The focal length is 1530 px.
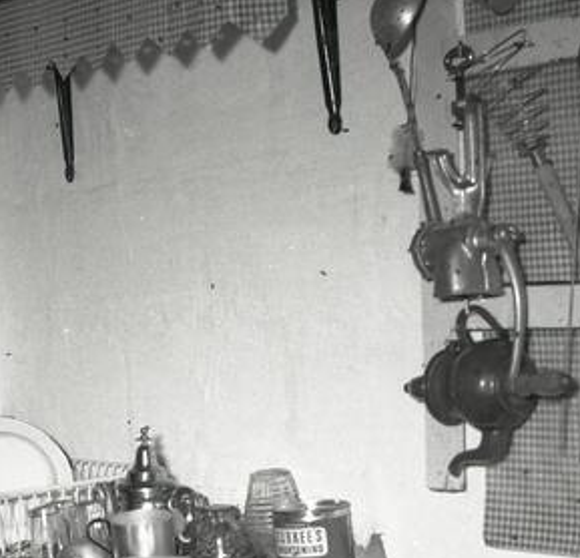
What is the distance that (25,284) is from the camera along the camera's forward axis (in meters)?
2.64

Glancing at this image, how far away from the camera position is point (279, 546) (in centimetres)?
199

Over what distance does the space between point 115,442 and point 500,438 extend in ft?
2.79

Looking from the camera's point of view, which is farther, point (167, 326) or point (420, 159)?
point (167, 326)

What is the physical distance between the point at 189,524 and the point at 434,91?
0.68 meters

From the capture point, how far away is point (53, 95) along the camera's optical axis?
8.41 feet

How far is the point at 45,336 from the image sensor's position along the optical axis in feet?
8.55

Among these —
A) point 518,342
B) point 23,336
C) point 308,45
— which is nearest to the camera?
point 518,342

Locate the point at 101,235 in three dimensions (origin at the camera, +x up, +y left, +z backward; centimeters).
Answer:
(7, 31, -247)

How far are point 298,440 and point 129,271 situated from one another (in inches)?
17.9

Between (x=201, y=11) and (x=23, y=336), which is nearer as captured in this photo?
(x=201, y=11)

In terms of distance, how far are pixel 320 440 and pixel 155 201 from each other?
0.50 meters

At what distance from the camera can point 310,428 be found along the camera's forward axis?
2116mm

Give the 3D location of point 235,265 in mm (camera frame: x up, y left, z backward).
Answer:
(19, 79, -2227)

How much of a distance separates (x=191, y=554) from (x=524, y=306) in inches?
24.7

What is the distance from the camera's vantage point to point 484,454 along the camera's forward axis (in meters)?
1.80

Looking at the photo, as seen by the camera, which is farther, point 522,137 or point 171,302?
point 171,302

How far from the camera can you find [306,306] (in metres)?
2.11

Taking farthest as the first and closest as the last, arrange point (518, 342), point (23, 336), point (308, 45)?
point (23, 336) → point (308, 45) → point (518, 342)

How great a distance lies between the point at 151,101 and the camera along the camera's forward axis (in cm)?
236

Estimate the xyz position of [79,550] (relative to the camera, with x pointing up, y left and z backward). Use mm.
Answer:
(-356, 276, -1974)

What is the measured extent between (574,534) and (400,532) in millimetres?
298

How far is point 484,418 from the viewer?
1.77 m
